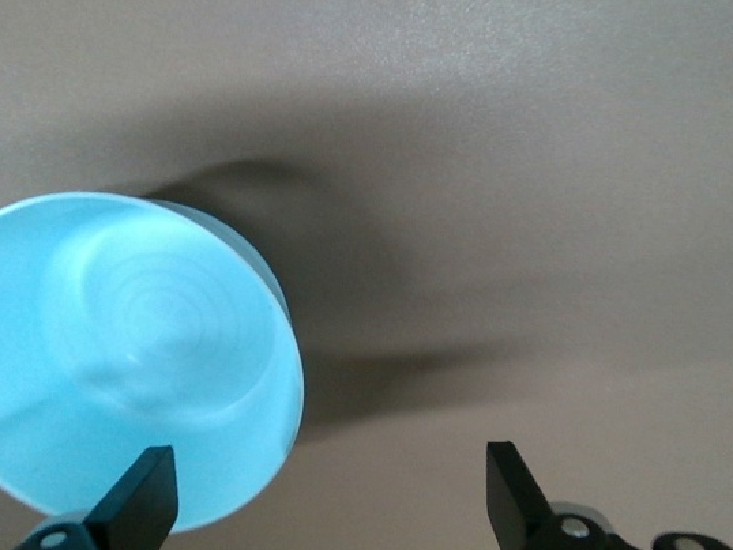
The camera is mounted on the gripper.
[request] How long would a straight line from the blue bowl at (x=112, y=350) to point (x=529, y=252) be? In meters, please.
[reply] about 0.169 m
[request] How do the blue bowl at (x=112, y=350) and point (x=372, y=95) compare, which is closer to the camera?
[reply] point (x=372, y=95)
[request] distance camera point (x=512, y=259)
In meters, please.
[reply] about 0.200 m
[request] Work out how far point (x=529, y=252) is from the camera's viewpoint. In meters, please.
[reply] about 0.199 m
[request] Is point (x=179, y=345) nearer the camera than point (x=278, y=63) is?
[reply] nope
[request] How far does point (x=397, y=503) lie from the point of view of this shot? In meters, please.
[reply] about 0.237 m
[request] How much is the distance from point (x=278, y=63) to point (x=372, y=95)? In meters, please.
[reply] about 0.034 m
